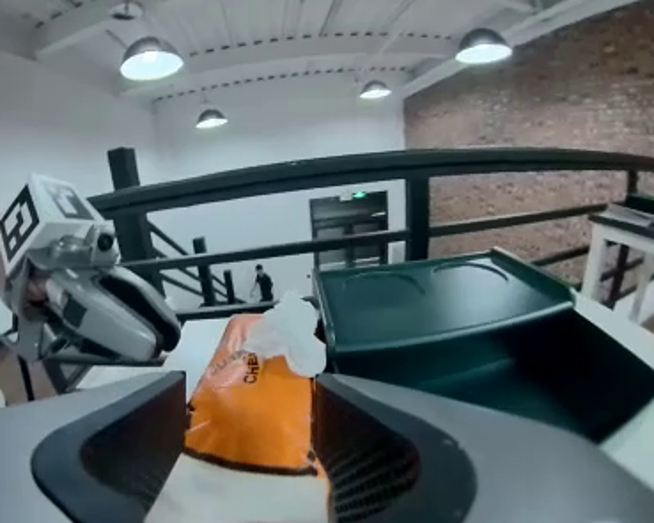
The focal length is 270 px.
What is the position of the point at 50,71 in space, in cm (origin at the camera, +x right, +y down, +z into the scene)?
(-302.4, -227.6, 157.6)

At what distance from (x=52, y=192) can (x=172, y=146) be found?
18.620ft

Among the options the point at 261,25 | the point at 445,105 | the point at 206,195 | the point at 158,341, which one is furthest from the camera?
the point at 445,105

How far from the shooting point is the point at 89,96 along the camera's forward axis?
2.317 meters

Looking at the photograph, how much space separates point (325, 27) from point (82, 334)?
4.546 meters

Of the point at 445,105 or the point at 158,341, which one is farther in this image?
the point at 445,105

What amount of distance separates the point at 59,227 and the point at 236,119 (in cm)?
554.5

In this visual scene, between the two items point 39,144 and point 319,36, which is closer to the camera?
point 39,144

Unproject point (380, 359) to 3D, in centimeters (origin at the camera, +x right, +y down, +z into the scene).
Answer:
(4.0, 7.1, 19.7)

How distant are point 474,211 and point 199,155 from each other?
5115 millimetres

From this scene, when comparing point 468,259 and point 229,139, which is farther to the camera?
point 229,139

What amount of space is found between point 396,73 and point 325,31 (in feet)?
7.714

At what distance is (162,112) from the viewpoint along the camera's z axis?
4209 mm

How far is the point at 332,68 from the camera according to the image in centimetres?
458.5

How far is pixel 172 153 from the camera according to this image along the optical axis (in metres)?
4.541

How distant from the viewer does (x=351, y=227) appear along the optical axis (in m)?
6.111

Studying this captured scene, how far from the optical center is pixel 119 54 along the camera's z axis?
2.312 metres

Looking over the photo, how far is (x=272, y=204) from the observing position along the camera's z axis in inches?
213.18

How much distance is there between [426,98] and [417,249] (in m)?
5.471

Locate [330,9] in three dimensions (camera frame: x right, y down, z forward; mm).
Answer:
(264, -3174, 2703)

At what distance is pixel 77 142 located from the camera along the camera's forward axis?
224.3cm

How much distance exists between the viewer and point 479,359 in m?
0.219

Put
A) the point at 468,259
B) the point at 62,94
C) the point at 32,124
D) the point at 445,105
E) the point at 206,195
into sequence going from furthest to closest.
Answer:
the point at 445,105, the point at 62,94, the point at 32,124, the point at 206,195, the point at 468,259
